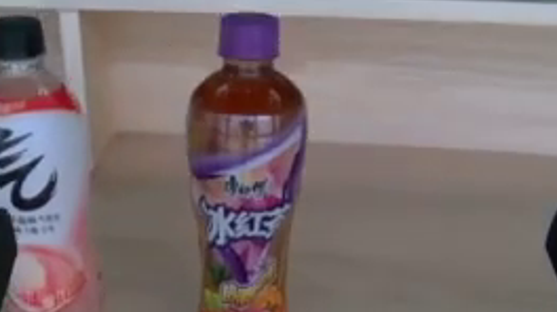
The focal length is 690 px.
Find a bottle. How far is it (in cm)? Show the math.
Location: (245, 110)
Edge pixels: (193, 200), (294, 200)
Span in the image = 294 - 193 = 101 px
Physical span ≈ 4.2 cm
Depth = focal length * physical span / span in the image = 690 * 4.2 / 101 = 28.7 cm
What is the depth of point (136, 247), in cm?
49.7
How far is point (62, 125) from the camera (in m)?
0.31
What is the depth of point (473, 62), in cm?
58.4
